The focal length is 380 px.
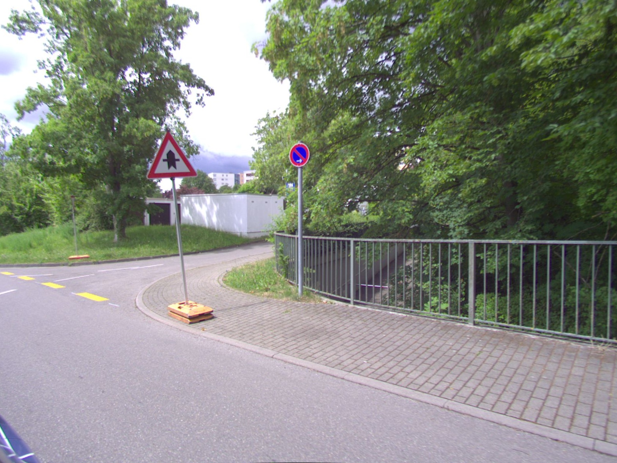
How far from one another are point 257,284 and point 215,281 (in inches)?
57.9

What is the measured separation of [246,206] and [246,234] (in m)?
1.79

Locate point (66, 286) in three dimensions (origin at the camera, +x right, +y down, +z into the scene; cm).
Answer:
(-638, 141, 1000)

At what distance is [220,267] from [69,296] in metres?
4.82

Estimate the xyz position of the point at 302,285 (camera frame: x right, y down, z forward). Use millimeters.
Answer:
(-117, 1131, 8301)

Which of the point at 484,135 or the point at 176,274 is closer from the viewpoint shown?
the point at 484,135

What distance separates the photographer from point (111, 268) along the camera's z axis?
47.1 feet

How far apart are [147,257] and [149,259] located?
0.69 m

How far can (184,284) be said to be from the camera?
926 centimetres

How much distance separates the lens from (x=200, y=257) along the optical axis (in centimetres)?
1778

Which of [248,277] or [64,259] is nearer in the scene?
[248,277]

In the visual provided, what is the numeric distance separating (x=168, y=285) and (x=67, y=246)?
51.6 ft

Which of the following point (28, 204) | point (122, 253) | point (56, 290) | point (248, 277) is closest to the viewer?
point (248, 277)

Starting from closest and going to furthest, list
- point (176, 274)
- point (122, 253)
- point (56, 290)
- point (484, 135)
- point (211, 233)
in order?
point (484, 135)
point (56, 290)
point (176, 274)
point (122, 253)
point (211, 233)

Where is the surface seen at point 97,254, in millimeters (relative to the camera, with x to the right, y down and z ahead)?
(-10060, 1087, 18127)

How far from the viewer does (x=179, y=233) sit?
23.4m

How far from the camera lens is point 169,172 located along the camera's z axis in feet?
20.0

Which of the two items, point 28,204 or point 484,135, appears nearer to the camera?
point 484,135

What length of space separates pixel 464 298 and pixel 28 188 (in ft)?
125

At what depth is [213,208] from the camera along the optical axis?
26.4 m

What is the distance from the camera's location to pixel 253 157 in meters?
40.8

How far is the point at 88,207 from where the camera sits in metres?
25.4

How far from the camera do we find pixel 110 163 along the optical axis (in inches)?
836
